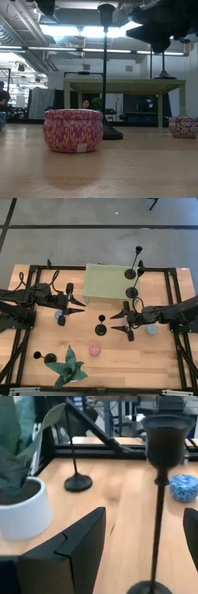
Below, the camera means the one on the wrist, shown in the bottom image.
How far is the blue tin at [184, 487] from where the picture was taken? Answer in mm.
The blue tin at [184, 487] has a depth from the camera of 406 mm.

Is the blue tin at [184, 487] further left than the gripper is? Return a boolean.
False

